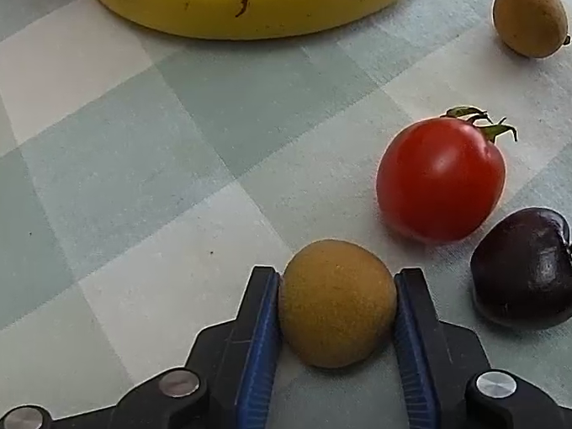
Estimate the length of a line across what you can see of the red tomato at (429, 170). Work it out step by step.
Physical size: about 3.1 cm
Edge pixels: (381, 161), (503, 186)
Apparent size = sqrt((503 - 381)^2 + (186 - 161)^2) = 125 px
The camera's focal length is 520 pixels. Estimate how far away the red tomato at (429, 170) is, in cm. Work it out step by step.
Distance from the camera = focal length * physical size / apparent size = 520 * 3.1 / 125 = 12.9 cm
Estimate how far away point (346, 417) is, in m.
0.113
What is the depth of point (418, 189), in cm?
12.3
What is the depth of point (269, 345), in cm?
10.0
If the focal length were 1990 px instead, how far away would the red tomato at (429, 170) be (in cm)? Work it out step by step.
Distance from the camera = focal length * physical size / apparent size = 1990 * 3.1 / 125 = 49.4 cm
